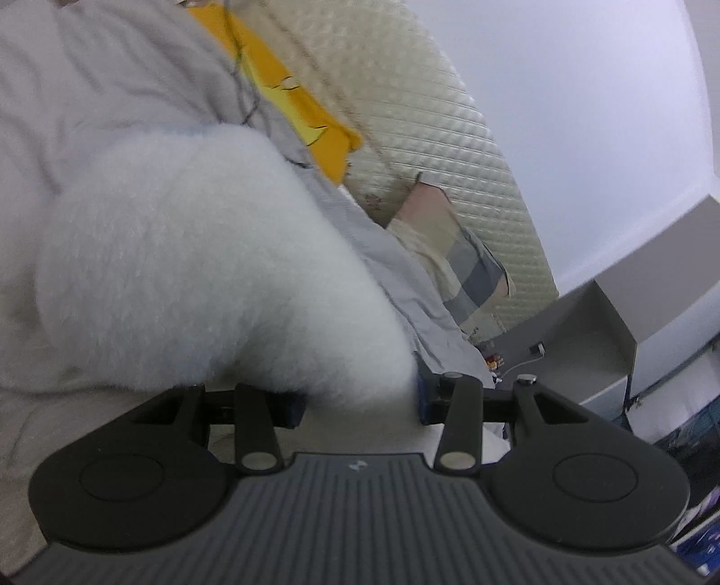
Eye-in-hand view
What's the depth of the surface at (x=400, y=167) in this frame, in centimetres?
116.6 centimetres
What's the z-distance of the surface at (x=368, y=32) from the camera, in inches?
34.5 inches
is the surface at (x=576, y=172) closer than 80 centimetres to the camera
no
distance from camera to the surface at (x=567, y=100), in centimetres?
102.8 centimetres
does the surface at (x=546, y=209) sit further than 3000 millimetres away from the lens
no
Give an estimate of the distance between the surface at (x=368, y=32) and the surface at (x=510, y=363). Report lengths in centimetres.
193.3 centimetres
